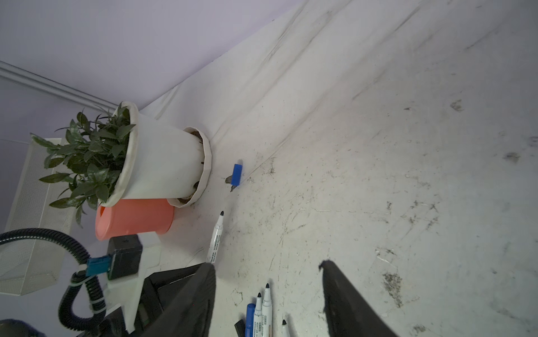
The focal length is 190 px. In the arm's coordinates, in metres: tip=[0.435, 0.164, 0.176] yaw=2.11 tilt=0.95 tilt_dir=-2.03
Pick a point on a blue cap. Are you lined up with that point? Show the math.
Blue cap: pixel (251, 307)
Where the gripper would land if lowered straight down: (348, 248)
Gap right in the image ≈ -0.136 m
Gap up in the image ≈ -0.079 m
Image right, in the arm's axes = (cos(yaw), sin(yaw)) = (cos(2.11), sin(2.11)) = (-0.513, 0.858)
Image up, in the arm's axes = (-sin(yaw), cos(yaw)) = (-0.858, -0.513)
Move = gap right * image right + gap up * image up = -0.136 * (-0.513, 0.858) + (-0.079) * (-0.858, -0.513) = (0.138, -0.076) m
Goal = tip + move = (0.435, 0.164) + (0.138, -0.076) = (0.573, 0.088) m
Length of the move = sqrt(0.138^2 + (-0.076)^2) = 0.158 m
Lined up (within 0.02 m)? 0.158 >= 0.02, so no
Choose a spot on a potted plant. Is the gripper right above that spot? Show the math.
Potted plant: pixel (129, 157)
Where the gripper would land if lowered straight down: (348, 248)
Gap right in the image ≈ -0.241 m
Gap up in the image ≈ 0.105 m
Image right, in the arm's axes = (cos(yaw), sin(yaw)) = (cos(2.11), sin(2.11)) = (-0.513, 0.858)
Image up, in the arm's axes = (-sin(yaw), cos(yaw)) = (-0.858, -0.513)
Move = gap right * image right + gap up * image up = -0.241 * (-0.513, 0.858) + 0.105 * (-0.858, -0.513) = (0.034, -0.261) m
Goal = tip + move = (0.435, 0.164) + (0.034, -0.261) = (0.469, -0.097) m
Length of the move = sqrt(0.034^2 + (-0.261)^2) = 0.263 m
Lined up (within 0.02 m)? 0.263 >= 0.02, so no
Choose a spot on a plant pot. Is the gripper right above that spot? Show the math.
Plant pot: pixel (163, 165)
Where the gripper would land if lowered straight down: (348, 248)
Gap right in the image ≈ -0.256 m
Gap up in the image ≈ 0.110 m
Image right, in the arm's axes = (cos(yaw), sin(yaw)) = (cos(2.11), sin(2.11)) = (-0.513, 0.858)
Image up, in the arm's axes = (-sin(yaw), cos(yaw)) = (-0.858, -0.513)
Move = gap right * image right + gap up * image up = -0.256 * (-0.513, 0.858) + 0.110 * (-0.858, -0.513) = (0.037, -0.276) m
Goal = tip + move = (0.435, 0.164) + (0.037, -0.276) = (0.472, -0.112) m
Length of the move = sqrt(0.037^2 + (-0.276)^2) = 0.278 m
Lined up (within 0.02 m)? 0.278 >= 0.02, so no
